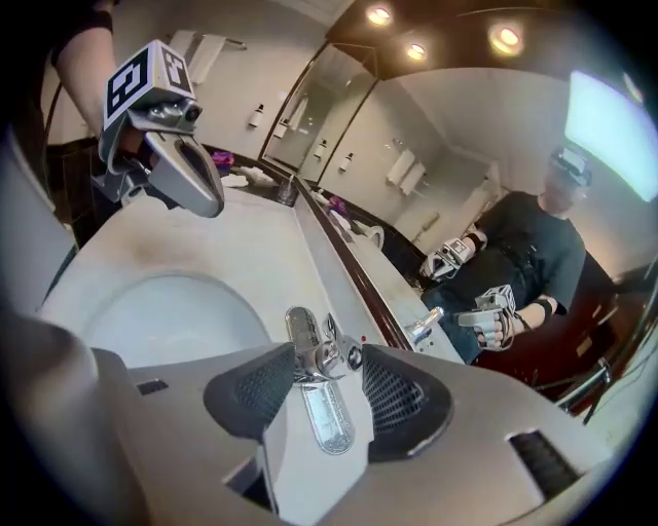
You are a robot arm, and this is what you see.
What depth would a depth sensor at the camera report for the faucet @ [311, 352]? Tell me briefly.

Depth: 200 mm.

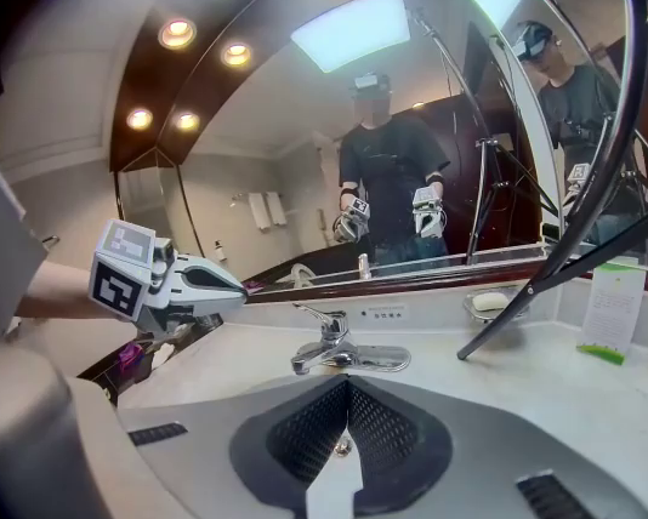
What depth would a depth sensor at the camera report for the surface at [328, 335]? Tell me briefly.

Depth: 321 mm.

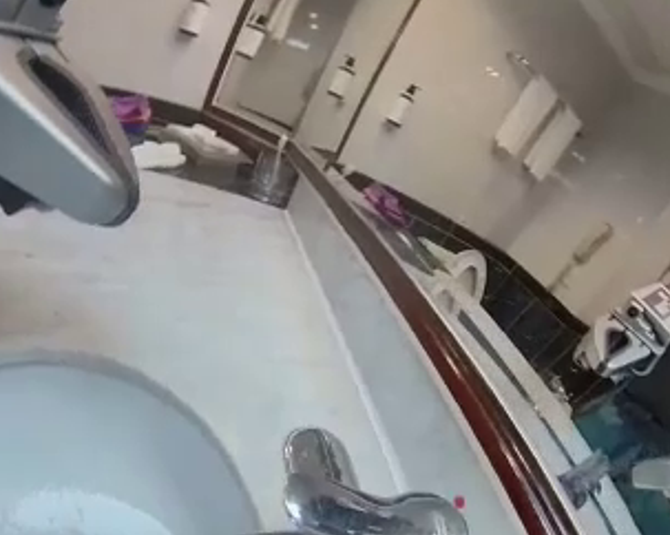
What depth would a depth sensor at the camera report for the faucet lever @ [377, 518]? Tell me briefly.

Depth: 122 mm.

